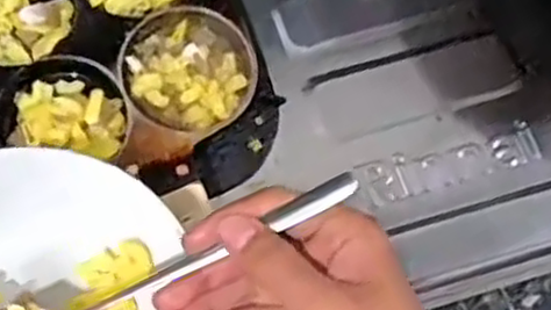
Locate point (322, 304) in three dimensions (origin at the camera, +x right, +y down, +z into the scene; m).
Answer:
(0.019, 0.061, 0.329)

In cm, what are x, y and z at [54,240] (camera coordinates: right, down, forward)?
(-11.8, 4.6, 41.7)

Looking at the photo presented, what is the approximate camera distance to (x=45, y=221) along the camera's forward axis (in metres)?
0.42

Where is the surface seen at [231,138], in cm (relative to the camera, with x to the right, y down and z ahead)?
(-3.1, -1.1, 56.2)

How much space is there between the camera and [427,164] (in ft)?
1.94

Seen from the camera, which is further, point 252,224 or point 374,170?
point 374,170

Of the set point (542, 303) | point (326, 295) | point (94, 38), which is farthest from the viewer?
point (542, 303)

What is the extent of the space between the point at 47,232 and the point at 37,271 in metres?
0.02

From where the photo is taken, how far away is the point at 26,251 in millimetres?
412

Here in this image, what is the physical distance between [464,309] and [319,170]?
0.670 ft

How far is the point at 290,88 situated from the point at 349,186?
0.773ft

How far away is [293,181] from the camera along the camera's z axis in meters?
0.57

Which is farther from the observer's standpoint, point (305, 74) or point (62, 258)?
point (305, 74)

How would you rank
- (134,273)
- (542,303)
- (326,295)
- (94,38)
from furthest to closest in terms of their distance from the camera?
(542,303) > (94,38) > (134,273) > (326,295)

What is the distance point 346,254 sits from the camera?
349 millimetres

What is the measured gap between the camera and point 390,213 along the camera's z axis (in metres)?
0.58

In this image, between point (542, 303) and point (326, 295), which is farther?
point (542, 303)

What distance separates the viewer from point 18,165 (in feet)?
1.35

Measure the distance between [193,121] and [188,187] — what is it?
0.184 feet

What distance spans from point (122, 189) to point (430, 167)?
0.832 ft

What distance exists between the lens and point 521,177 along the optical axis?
1.968ft

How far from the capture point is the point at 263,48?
1.964ft
